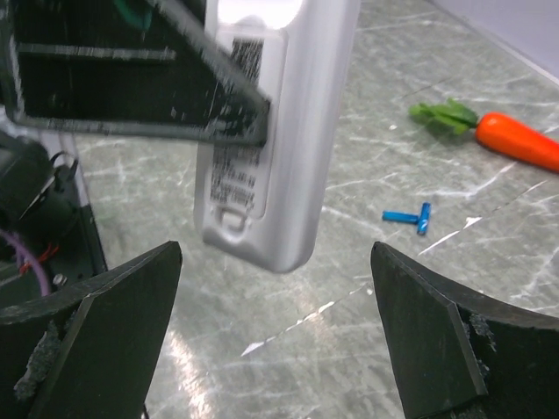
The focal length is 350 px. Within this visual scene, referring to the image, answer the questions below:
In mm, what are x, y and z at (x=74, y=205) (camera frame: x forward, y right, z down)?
(459, -272, -6)

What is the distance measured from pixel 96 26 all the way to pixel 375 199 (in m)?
0.38

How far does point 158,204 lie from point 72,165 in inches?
6.21

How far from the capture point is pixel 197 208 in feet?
0.42

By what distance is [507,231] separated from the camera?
407mm

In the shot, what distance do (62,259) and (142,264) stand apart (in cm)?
37.7

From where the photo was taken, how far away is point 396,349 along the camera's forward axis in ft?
0.37

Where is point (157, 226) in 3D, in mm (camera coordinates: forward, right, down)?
(444, -156, 21)

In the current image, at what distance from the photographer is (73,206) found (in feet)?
1.49

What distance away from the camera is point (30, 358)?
65 mm

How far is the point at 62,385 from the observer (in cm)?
7.4

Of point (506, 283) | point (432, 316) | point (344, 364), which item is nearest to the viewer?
point (432, 316)

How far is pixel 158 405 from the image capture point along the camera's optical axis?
33.5cm

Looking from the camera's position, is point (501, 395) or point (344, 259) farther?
point (344, 259)

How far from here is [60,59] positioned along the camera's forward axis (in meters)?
0.11

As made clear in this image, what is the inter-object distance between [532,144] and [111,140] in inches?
23.29

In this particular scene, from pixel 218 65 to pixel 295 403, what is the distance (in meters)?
0.32

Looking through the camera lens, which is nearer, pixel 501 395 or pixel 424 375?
pixel 501 395

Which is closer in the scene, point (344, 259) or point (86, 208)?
point (344, 259)

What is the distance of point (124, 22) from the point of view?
106 millimetres

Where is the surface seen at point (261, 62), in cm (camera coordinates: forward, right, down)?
(9.9, -0.5, -4.2)

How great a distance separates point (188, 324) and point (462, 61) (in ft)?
1.96

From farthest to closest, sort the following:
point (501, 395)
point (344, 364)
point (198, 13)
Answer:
point (344, 364) → point (198, 13) → point (501, 395)
